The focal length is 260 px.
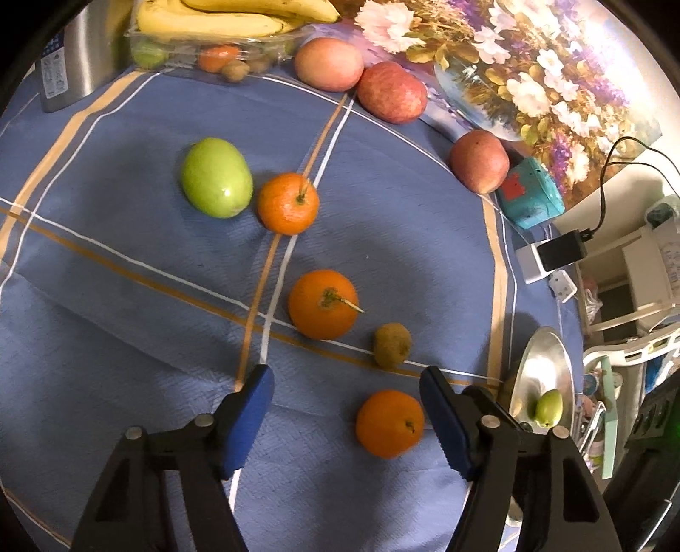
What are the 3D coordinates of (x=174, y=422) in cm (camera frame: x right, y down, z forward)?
(-8.6, 6.3, 10.0)

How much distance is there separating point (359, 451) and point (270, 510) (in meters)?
0.066

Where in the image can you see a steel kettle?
[80,51]

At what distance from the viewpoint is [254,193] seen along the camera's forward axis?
150 millimetres

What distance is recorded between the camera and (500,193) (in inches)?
12.58

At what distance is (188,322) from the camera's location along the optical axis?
0.382ft

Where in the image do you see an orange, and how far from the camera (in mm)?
(389, 423), 123 mm

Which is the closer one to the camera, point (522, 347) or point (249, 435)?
point (249, 435)

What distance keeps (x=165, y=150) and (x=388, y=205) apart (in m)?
0.176

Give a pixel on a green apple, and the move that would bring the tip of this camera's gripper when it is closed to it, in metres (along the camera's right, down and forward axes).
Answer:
(216, 177), offset (-0.066, -0.097, -0.018)

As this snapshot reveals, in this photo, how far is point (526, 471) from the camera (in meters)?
0.062

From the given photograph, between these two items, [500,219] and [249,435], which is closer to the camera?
[249,435]

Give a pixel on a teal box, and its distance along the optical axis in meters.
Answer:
(531, 195), 0.268 meters

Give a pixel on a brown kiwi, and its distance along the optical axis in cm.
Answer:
(391, 344), 14.7 cm

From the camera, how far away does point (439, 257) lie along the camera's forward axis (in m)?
0.209

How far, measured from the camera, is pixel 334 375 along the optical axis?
0.145 meters

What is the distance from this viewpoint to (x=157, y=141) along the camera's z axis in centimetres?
12.4

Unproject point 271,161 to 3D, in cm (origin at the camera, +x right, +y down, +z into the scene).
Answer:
(-5.2, -9.8, 16.2)

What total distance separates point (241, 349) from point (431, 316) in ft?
0.445

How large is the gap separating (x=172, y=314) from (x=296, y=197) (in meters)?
0.092

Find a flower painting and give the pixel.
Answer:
[531, 63]

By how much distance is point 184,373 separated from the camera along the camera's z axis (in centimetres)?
10.9

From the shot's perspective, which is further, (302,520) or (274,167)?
(274,167)
